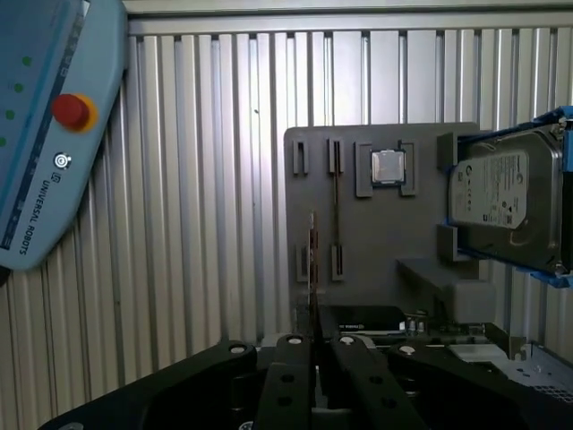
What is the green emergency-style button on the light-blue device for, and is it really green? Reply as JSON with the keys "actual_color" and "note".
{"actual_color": "red", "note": "The button is not green; it is a red round button on a yellow-orange base, and it looks like an emergency stop."}
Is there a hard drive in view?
Yes, on the right side.
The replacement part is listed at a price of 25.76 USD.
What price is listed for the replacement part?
The replacement part is listed at 25.76 USD.
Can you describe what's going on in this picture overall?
The view looks down on a ridged metallic work surface where a dark grey holder carries computer parts, including a square chip and thin upright boards. A hard drive in a blue frame sits to the right, and part of a light-blue Universal Robots controller shows at the upper left. Black gripper fingers reach in from the bottom edge.
From the camera, how far is pixel (x=556, y=105), in millimeters? Spell it out.
three hundred seventy-two millimetres
